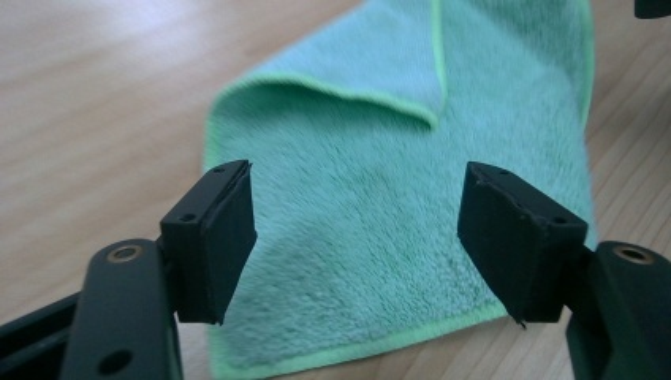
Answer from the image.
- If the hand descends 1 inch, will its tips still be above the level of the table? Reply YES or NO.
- YES
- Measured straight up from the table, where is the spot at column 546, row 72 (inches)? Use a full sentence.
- Relative to the table, the height of the spot at column 546, row 72 is 0.9 inches.
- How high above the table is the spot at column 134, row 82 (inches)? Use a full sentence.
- Measured up from the table, the spot at column 134, row 82 is at 0.0 inches.
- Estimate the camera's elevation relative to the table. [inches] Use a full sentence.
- The camera is 5.6 inches above the table.
